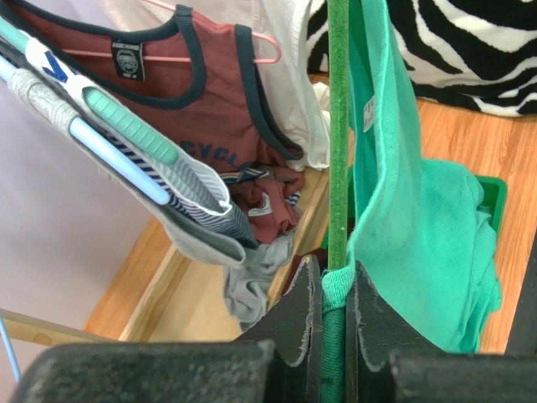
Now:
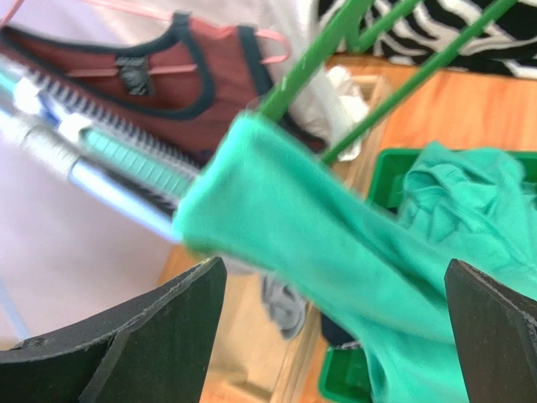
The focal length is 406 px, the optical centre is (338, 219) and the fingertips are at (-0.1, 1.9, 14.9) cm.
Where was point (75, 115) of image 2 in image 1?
[79, 76]
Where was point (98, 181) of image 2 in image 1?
[93, 136]
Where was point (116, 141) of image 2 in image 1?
[116, 104]
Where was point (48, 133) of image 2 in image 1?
[51, 89]
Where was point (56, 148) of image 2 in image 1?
[58, 102]
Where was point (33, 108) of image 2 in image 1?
[42, 63]
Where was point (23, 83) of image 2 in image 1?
[33, 41]
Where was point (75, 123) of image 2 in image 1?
[79, 82]
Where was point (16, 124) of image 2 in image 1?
[23, 74]
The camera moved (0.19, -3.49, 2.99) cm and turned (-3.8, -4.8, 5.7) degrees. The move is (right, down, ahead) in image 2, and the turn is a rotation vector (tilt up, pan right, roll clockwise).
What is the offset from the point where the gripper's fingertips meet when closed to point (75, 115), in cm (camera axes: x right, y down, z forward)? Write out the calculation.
Match in image 1: (79, 76)
Lens distortion: small
Corrected for the turn = (79, 76) rotated by (3.8, 4.8, -5.7) degrees = (106, 77)
Shift in y = 77 - 115 = -38 px
Pixels from centre = 77 - 219 = -142 px
Depth = (focal length * move down - pixels from centre * move ahead) / shift = (406 * (-3.49) - (-142) * 2.99) / (-38) = (-1416.94 - (-424.58)) / (-38) = -992.36 / (-38) = 26.1 cm
Right of the camera ≈ -17.0 cm
Down from the camera ≈ -6.8 cm
Offset = (right, down, depth) - fingertips = (-17.0, -6.8, 26.1) - (-0.1, 1.9, 14.9) = (-16.9, -8.7, 11.2) cm
Between the fingers? no
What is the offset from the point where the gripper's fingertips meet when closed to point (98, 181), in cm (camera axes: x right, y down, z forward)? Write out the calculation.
Match in image 1: (93, 136)
Lens distortion: small
Corrected for the turn = (93, 136) rotated by (3.8, 4.8, -5.7) degrees = (126, 135)
Shift in y = 135 - 181 = -46 px
Pixels from centre = 135 - 219 = -84 px
Depth = (focal length * move down - pixels from centre * move ahead) / shift = (406 * (-3.49) - (-84) * 2.99) / (-46) = (-1416.94 - (-251.16)) / (-46) = -1165.78 / (-46) = 25.3 cm
Right of the camera = (x - centre x) * depth / focal length = (98 - 338) * 25.3 / 406 = -15.0 cm
Down from the camera = (y - centre y) * depth / focal length = (181 - 219) * 25.3 / 406 = -2.4 cm
Offset = (right, down, depth) - fingertips = (-15.0, -2.4, 25.3) - (-0.1, 1.9, 14.9) = (-14.9, -4.3, 10.4) cm
Between the fingers? no
